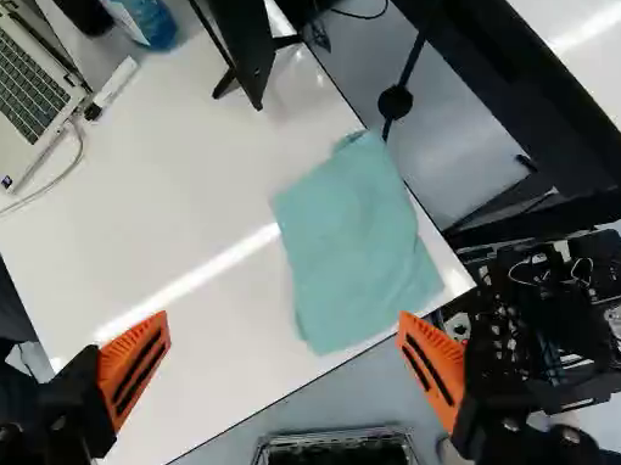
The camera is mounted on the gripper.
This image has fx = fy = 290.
What does the green towel seen at 361,263 measure across? 16.8 centimeters.
Figure out whether the silver laptop or the green towel seen at 361,263 is nearer the camera. The green towel.
